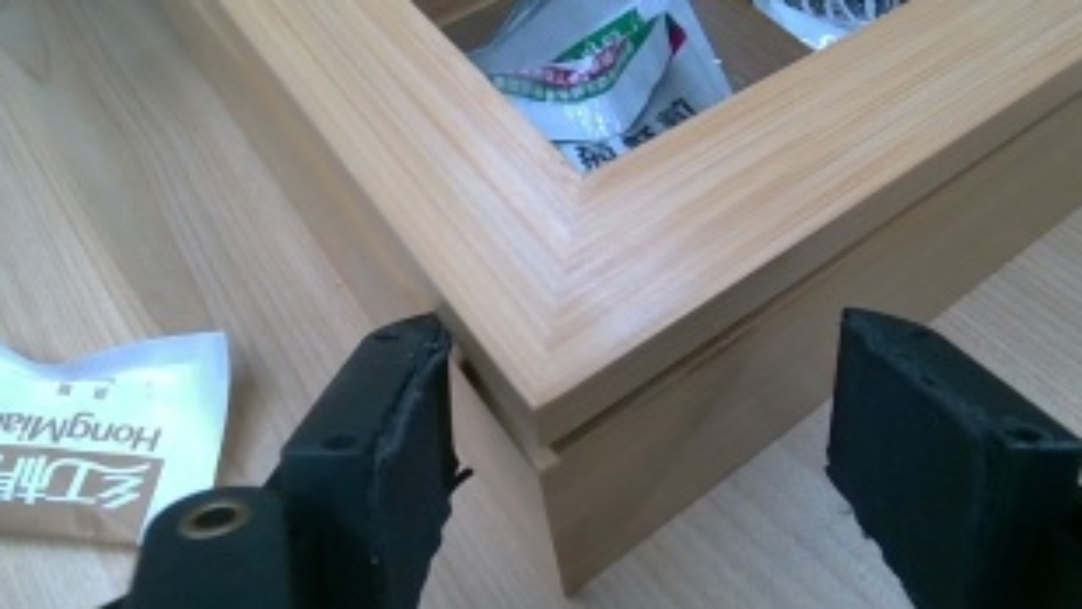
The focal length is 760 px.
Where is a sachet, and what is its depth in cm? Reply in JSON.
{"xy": [75, 432], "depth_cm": 17.0}
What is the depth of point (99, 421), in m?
0.172
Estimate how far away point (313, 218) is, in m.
0.192
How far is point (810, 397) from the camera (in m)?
0.165
